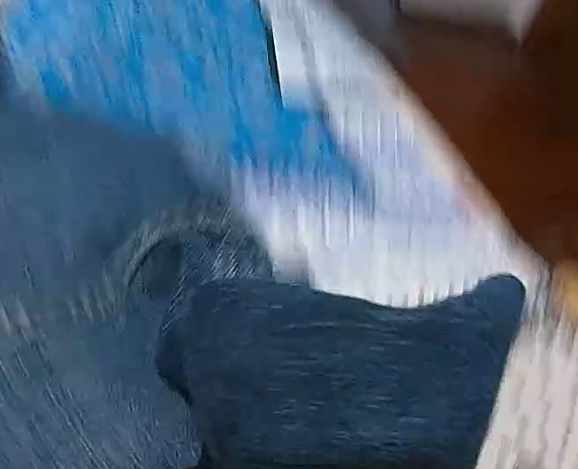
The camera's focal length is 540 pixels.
### How far from the camera would you say the spot at (206, 178) is in cm? Just the number.
17.4

### Tell me the distance from the camera to the spot at (196, 247). Answer in cm. Just the number.
15.6

### distance from camera to the spot at (482, 26) in cm? Just the number.
196.1

### From this vantage point, how far off is the spot at (443, 76) in cm? Just the number.
156.7

### Has the spot at (329, 270) got more than 43 centimeters of space between it and the camera?
No.

